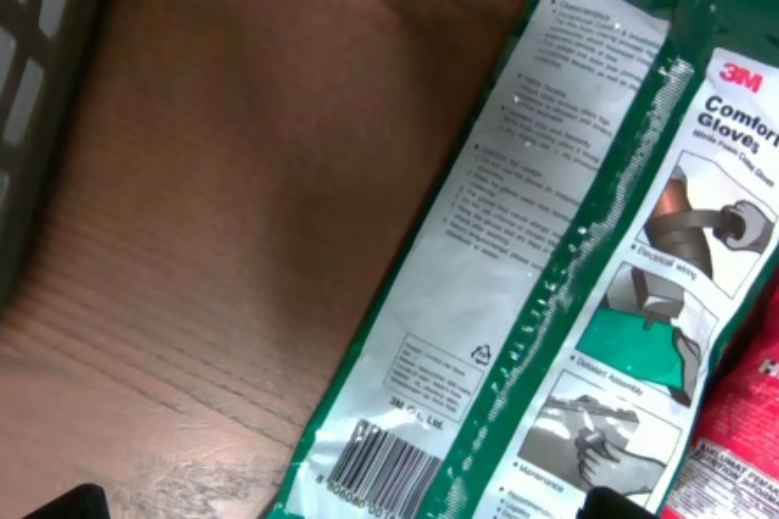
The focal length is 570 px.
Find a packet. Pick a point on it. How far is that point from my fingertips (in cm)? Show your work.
Where the fingertips would meet: at (333, 518), depth: about 9.5 cm
Packet: at (669, 113), depth: about 21.6 cm
Ahead = object depth - fingertip depth = 21.6 - 9.5 = 12.1 cm
Right of the fingertips: about 12.7 cm
Down from the fingertips: about -11.2 cm
Distance = sqrt(ahead^2 + right^2 + down^2) = sqrt(12.1^2 + 12.7^2 + (-11.2)^2) = 20.8 cm
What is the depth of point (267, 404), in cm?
23.2
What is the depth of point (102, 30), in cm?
23.0
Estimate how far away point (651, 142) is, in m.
0.215
